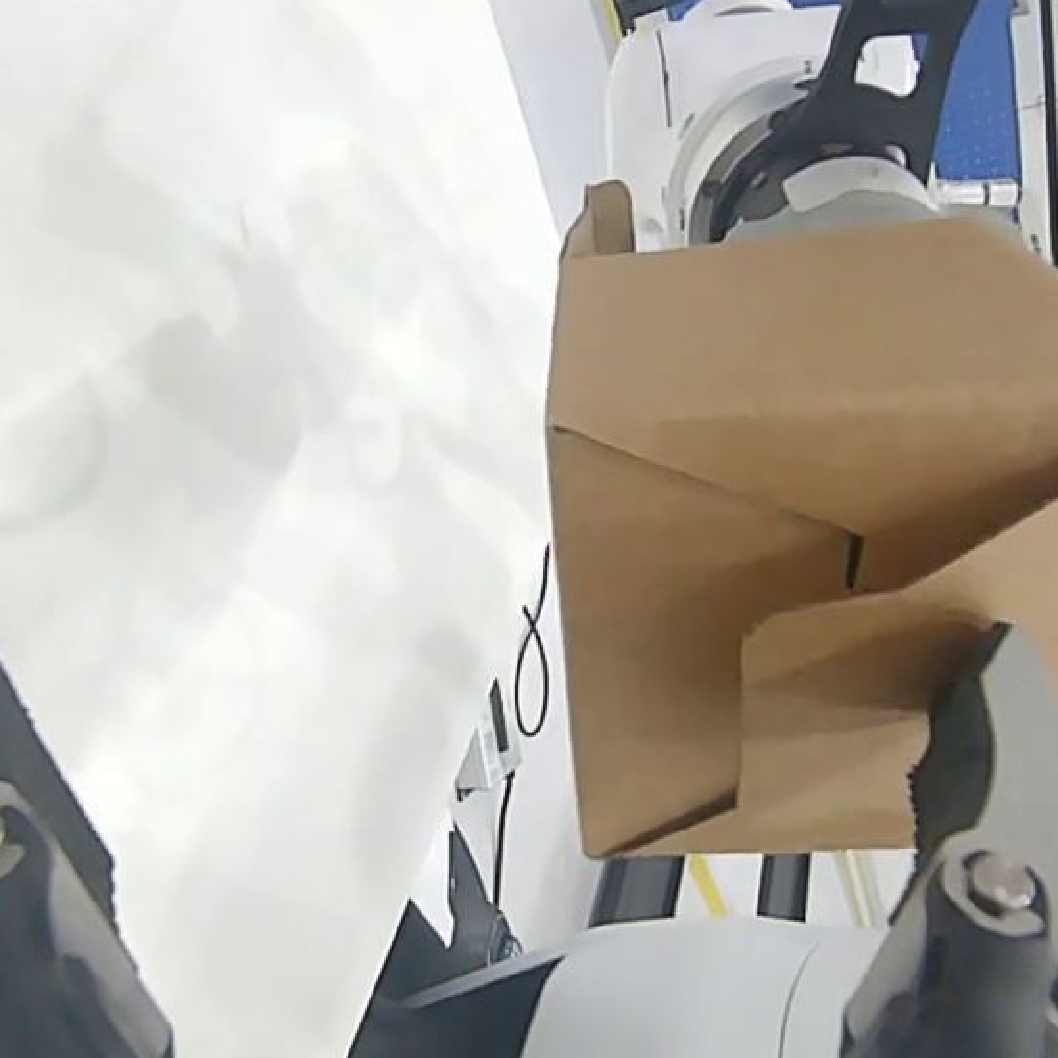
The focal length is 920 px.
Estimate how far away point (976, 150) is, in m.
2.554
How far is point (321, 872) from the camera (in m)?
0.408
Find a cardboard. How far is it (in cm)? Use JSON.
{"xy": [820, 456], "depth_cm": 11.4}
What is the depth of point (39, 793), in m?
0.089
